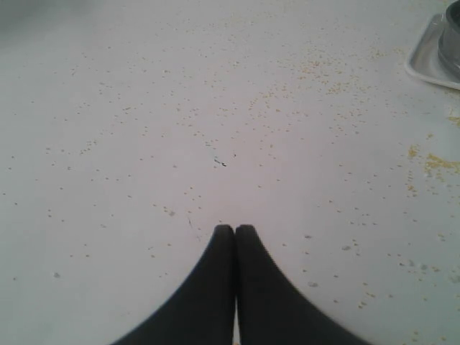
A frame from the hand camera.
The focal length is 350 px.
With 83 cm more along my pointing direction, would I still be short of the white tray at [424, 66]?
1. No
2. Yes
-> 1.
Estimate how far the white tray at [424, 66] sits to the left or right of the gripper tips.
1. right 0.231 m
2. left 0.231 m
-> 1.
